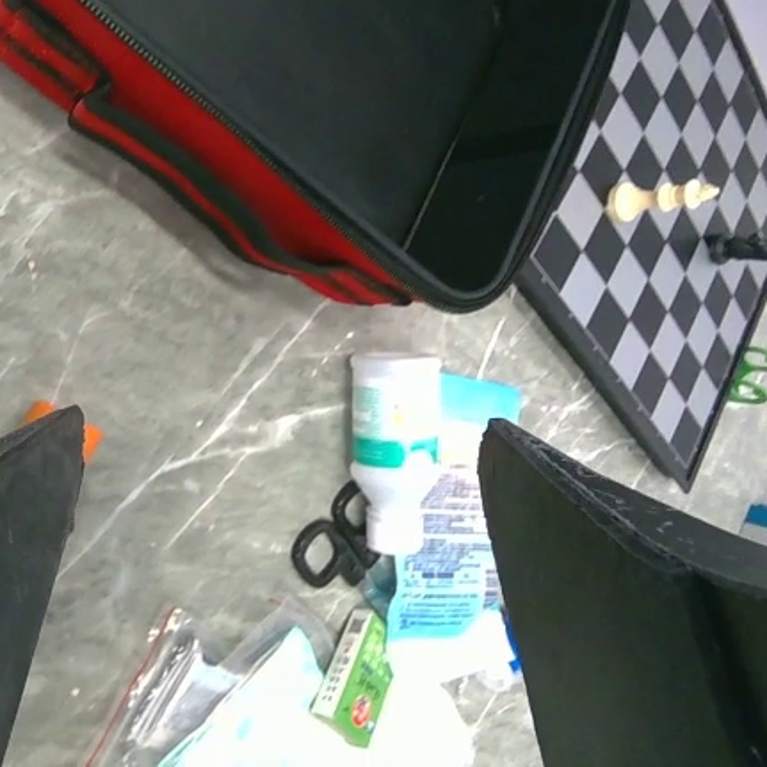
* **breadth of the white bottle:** 42 millimeters
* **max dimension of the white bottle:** 100 millimeters
